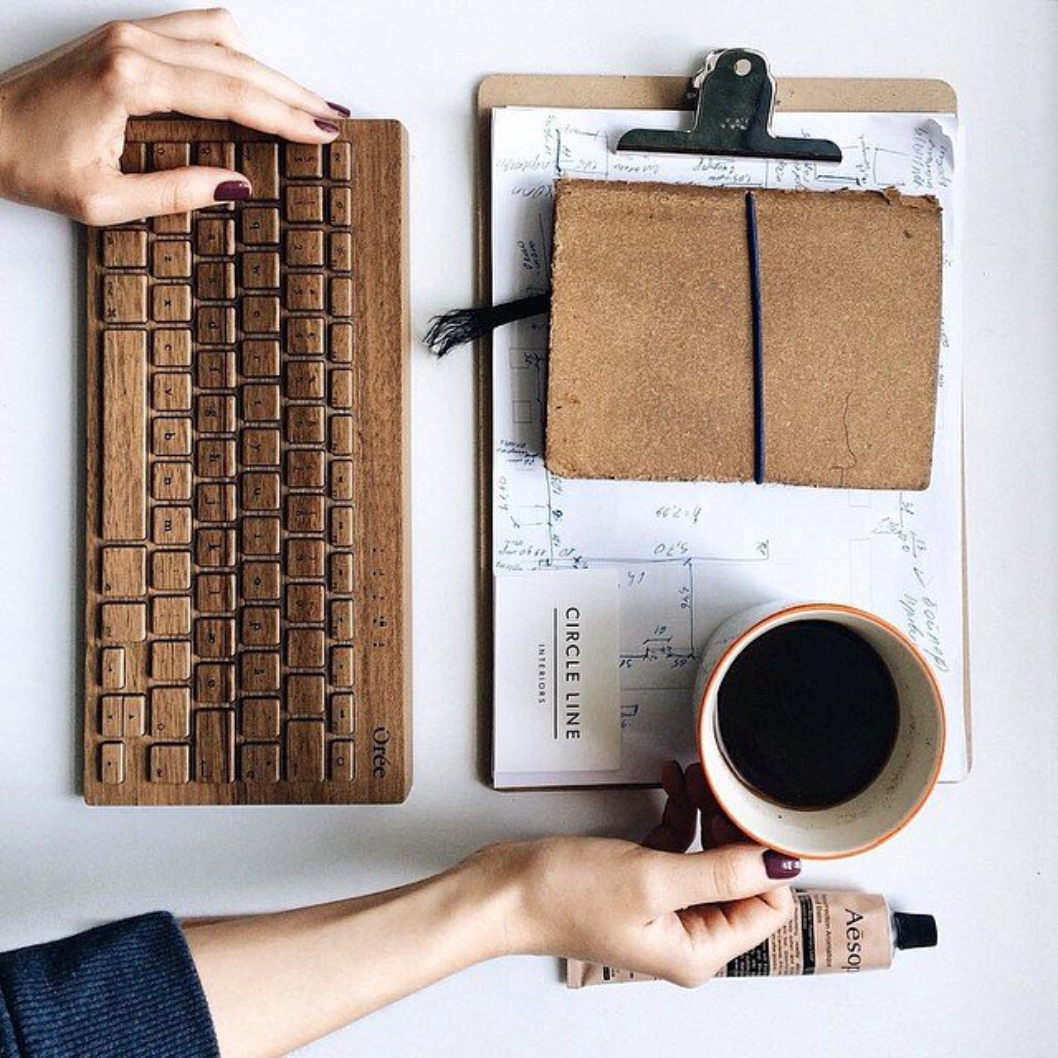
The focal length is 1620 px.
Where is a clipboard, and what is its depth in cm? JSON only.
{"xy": [638, 98], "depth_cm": 70.2}
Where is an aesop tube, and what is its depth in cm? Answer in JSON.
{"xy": [807, 943], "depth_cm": 69.3}
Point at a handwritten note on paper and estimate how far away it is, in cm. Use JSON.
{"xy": [711, 519], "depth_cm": 70.2}
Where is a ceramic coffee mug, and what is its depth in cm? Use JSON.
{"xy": [880, 792], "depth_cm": 63.7}
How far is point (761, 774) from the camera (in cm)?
64.7
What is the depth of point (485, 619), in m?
0.71
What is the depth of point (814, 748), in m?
0.65
